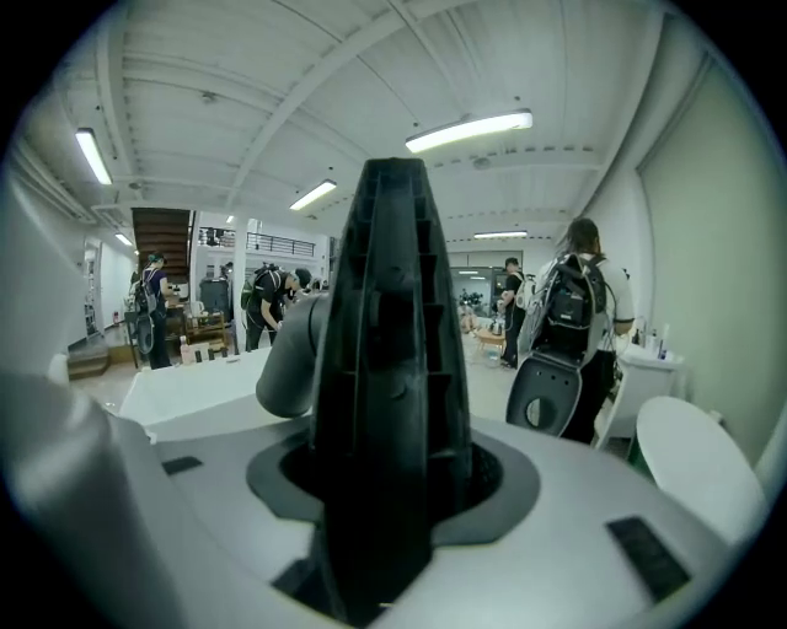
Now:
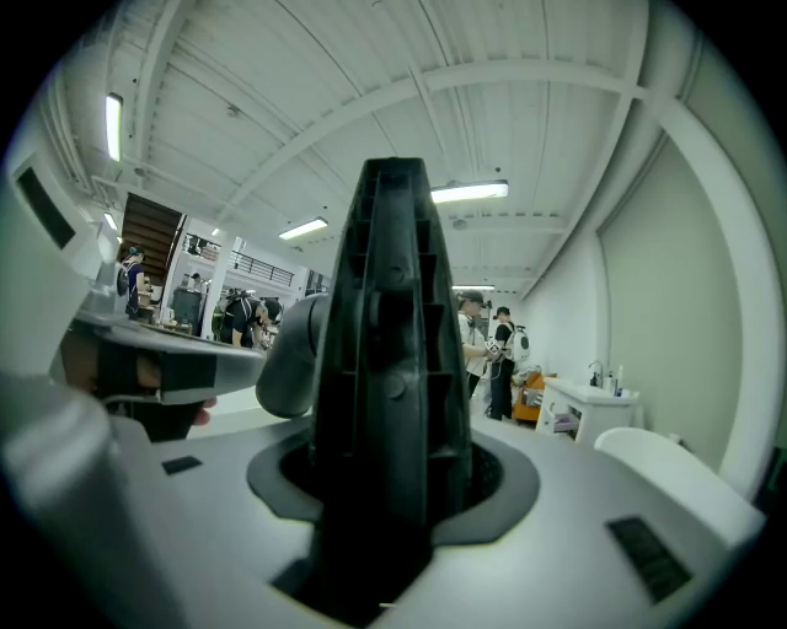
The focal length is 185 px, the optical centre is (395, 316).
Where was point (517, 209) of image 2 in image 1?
[545, 143]
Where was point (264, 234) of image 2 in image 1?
[275, 209]
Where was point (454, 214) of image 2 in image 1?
[474, 153]
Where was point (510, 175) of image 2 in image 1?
[533, 103]
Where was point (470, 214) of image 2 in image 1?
[492, 151]
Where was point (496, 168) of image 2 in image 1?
[514, 97]
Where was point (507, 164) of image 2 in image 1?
[526, 90]
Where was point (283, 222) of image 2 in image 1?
[291, 193]
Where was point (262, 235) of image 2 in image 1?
[273, 211]
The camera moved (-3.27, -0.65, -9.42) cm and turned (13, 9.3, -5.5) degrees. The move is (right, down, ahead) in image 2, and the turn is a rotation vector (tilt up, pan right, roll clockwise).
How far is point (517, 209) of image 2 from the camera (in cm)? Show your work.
In image 1: (545, 143)
Lens distortion: too large to triangulate
Depth by eye ≈ 203.0 cm
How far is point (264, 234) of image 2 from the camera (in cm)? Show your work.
In image 1: (275, 209)
Lens distortion: too large to triangulate
Depth by eye ≈ 339.0 cm
